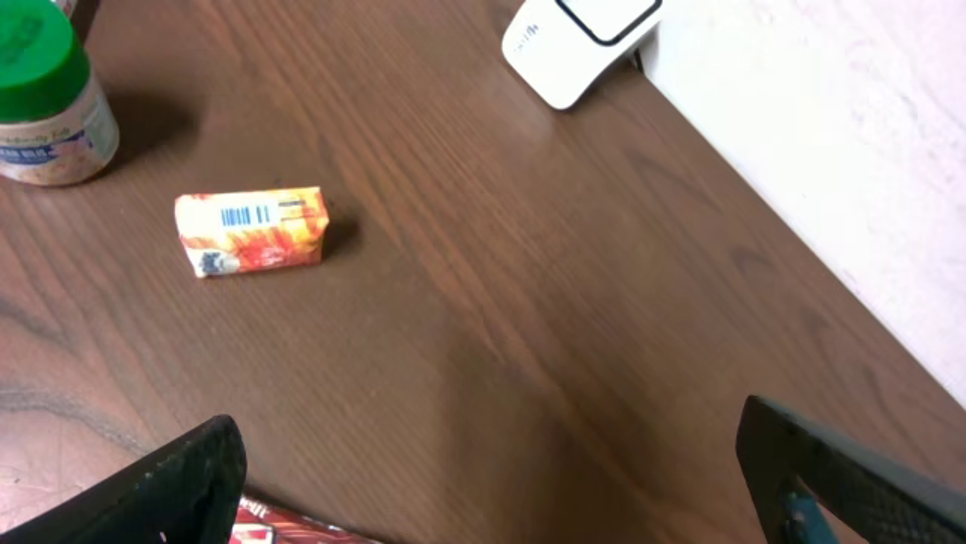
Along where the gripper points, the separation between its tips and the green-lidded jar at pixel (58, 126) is 18 cm.
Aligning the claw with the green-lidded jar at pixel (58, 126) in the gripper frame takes 21 cm left and 4 cm up.
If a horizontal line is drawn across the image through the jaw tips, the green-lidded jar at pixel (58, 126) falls above it.
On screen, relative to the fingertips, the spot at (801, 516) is lower.
